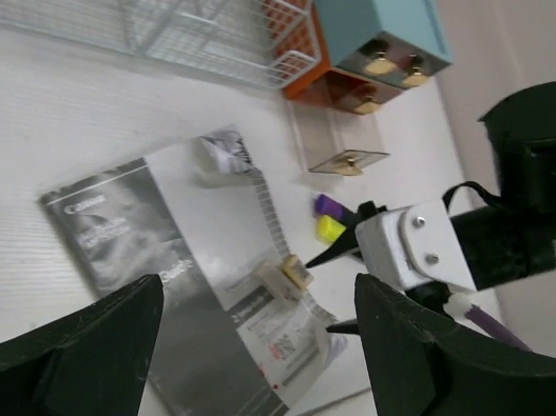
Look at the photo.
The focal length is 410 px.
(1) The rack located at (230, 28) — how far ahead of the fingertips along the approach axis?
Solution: Still 0.418 metres.
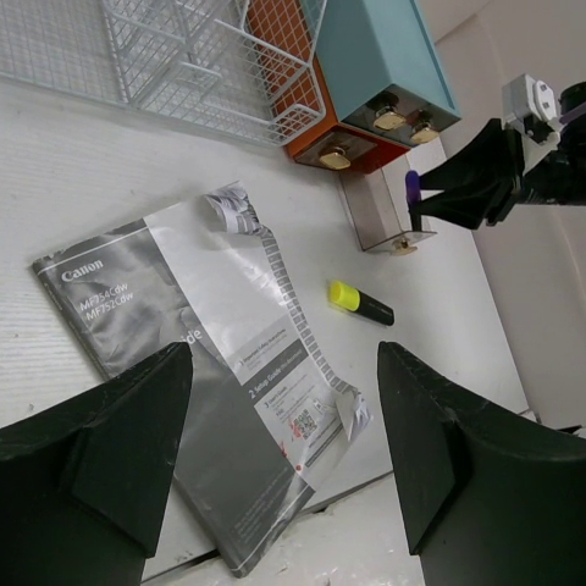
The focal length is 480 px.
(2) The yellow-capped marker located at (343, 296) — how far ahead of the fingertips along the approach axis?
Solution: Still 0.245 metres.
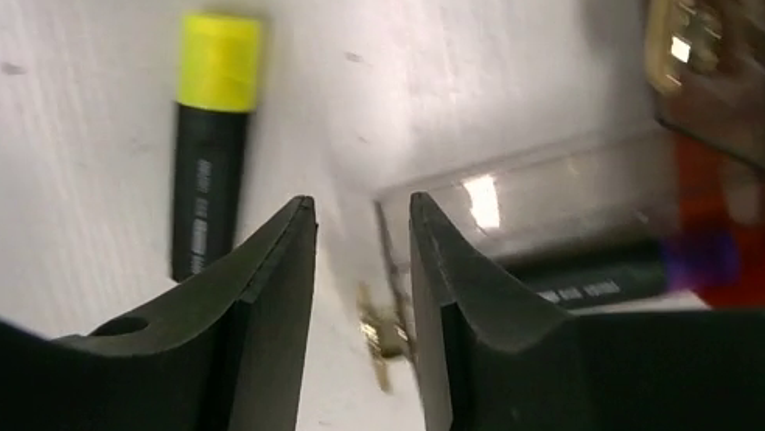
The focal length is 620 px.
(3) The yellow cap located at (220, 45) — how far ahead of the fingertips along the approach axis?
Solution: Still 0.078 metres.
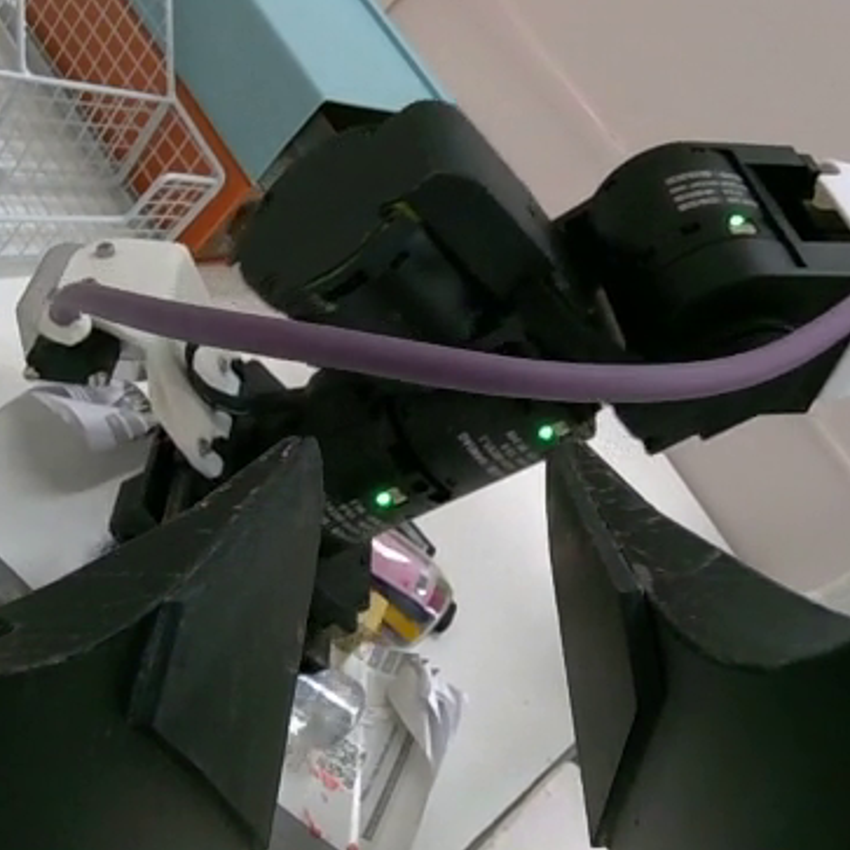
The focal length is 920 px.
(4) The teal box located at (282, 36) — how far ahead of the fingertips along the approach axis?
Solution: Still 0.371 metres.
